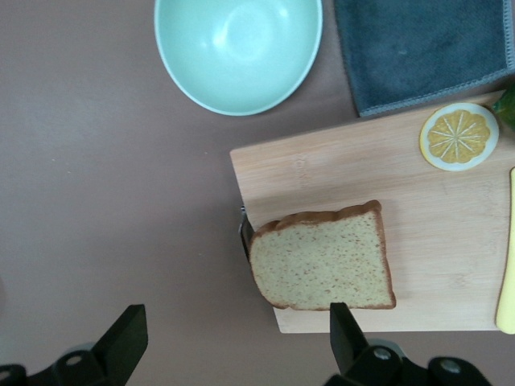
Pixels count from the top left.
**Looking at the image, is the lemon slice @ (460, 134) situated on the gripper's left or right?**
right

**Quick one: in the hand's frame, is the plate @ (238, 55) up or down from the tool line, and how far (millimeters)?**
170 mm up

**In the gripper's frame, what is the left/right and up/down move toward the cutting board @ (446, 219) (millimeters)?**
187 mm to the right, 22 mm up

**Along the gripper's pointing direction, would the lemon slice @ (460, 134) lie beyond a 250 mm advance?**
no

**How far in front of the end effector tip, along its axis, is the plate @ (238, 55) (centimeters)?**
13.8 cm

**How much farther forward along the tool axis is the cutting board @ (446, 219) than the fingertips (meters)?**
0.128 m

